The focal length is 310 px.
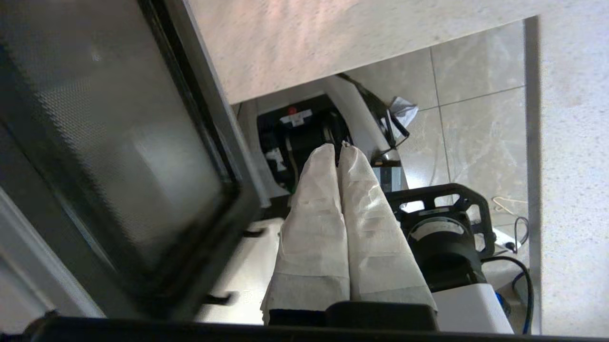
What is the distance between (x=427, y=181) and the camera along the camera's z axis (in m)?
1.26

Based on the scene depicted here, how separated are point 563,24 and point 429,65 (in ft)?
2.64

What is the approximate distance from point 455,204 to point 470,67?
2.660ft

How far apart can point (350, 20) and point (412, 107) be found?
83.7 centimetres

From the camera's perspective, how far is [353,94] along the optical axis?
0.95 m

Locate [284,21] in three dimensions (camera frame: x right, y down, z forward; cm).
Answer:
(-2.5, -17.8, 35.8)

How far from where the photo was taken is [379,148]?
1012mm

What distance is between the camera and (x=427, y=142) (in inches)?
46.51

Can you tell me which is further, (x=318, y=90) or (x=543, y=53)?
(x=318, y=90)

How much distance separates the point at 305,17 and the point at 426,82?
0.87 m

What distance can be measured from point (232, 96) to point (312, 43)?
0.12 meters

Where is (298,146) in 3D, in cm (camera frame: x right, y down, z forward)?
(-2.6, -9.3, 107.9)

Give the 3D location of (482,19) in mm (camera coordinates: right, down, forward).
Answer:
(187, -163, 321)

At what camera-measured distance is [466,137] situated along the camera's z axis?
1.15 meters

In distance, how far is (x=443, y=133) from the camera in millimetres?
1157

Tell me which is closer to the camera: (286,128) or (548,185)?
(548,185)

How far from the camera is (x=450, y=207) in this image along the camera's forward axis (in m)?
0.44

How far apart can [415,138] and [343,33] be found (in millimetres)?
916

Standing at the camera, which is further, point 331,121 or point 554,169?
point 331,121

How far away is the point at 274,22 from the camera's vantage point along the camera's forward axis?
360 millimetres

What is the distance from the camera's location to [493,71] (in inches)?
40.94
